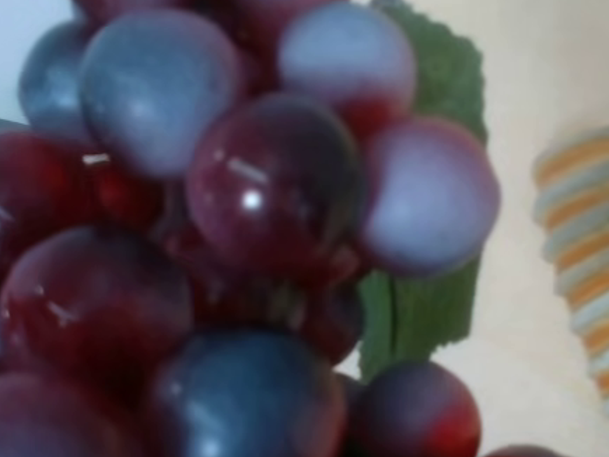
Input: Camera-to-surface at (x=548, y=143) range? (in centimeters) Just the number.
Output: 39.9
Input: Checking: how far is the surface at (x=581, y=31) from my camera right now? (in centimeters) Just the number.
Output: 39.1
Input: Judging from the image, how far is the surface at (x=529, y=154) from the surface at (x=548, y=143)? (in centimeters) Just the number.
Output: 1.0
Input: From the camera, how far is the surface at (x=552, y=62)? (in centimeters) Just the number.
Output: 40.1
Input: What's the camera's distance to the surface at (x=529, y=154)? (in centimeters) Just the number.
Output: 40.5
